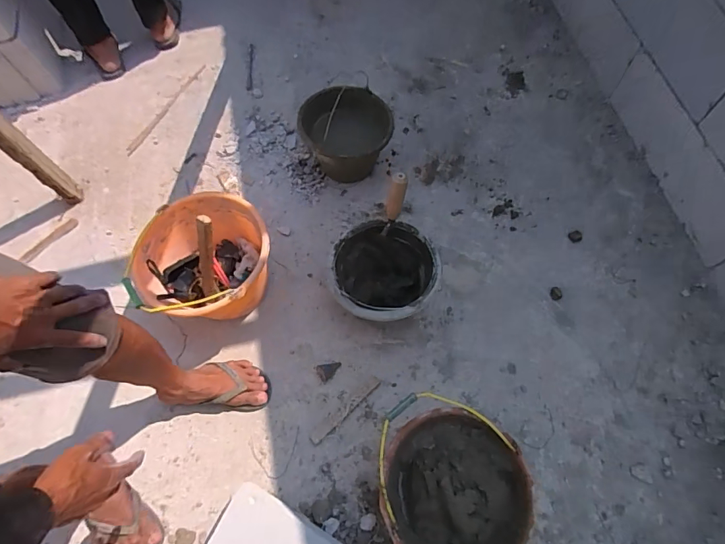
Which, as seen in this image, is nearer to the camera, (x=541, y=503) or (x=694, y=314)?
(x=541, y=503)

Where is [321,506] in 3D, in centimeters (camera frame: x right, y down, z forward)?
(-8.5, 49.7, 95.8)

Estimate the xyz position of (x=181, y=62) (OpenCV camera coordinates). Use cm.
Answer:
(-57.5, -66.8, 144.8)

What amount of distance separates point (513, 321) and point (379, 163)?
0.573 m

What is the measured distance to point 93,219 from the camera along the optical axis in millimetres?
1248

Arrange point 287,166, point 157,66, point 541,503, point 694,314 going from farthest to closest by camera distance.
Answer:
1. point 157,66
2. point 287,166
3. point 694,314
4. point 541,503

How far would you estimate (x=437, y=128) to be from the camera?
131.6 cm

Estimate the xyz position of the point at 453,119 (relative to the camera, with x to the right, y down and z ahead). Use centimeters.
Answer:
(27.4, -45.4, 131.7)

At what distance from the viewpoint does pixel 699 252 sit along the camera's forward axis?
43.46 inches

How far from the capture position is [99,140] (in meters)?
1.320

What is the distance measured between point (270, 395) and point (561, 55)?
1311mm

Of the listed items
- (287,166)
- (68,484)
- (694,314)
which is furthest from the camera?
(287,166)

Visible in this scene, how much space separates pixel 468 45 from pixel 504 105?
0.264 metres

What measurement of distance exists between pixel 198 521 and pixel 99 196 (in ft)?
2.844

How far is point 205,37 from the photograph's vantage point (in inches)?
57.86

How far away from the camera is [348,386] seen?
1.058 meters

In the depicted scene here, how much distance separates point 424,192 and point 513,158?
0.282 meters

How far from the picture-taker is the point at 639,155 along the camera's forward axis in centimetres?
121.8

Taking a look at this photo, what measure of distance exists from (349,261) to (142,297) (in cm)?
45.4

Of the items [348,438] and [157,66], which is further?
[157,66]

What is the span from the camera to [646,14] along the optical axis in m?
1.108

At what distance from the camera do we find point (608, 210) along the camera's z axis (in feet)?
3.914

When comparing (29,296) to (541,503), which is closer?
(29,296)
